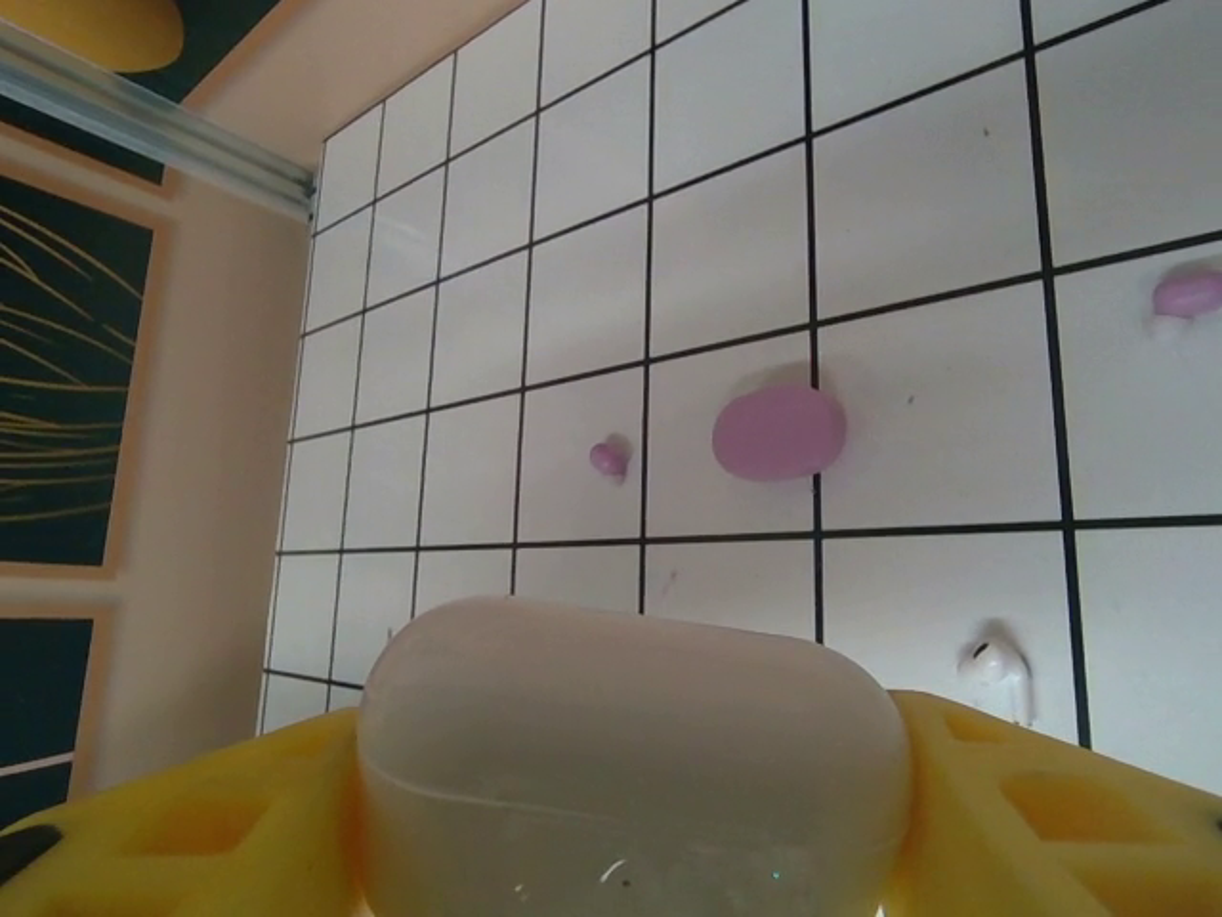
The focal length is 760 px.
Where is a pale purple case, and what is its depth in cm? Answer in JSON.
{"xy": [779, 432], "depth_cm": 33.6}
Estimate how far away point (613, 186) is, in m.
0.462
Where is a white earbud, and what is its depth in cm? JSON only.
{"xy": [995, 665], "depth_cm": 28.4}
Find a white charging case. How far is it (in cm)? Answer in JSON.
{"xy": [631, 763], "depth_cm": 6.9}
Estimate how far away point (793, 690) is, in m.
0.073
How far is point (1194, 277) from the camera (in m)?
0.257
